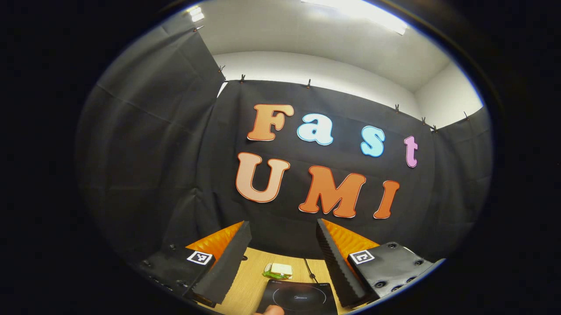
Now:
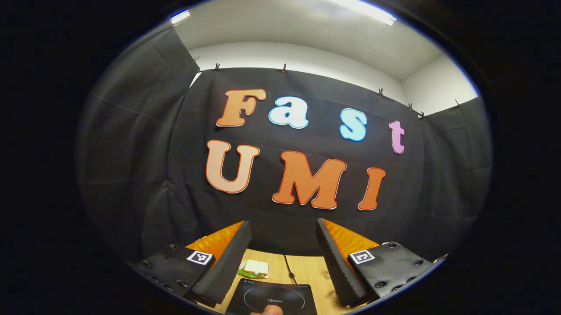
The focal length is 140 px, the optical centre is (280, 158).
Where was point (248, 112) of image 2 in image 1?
[277, 127]
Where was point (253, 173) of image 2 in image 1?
[283, 185]
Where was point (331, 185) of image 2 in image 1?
[352, 196]
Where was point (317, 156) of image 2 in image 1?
[340, 170]
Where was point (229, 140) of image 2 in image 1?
[260, 153]
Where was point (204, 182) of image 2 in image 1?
[234, 191]
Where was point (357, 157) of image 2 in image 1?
[375, 171]
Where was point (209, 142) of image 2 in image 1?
[240, 154]
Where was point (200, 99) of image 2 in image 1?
[229, 111]
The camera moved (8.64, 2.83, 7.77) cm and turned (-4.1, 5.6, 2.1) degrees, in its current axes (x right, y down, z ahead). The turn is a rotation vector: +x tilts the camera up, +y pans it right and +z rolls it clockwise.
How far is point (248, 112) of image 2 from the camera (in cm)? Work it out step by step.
Match in image 1: (277, 127)
Lens distortion: too large to triangulate
Depth ~ 81.1 cm
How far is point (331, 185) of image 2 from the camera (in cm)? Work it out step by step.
Match in image 1: (352, 196)
Lens distortion: too large to triangulate
Depth ~ 69.9 cm
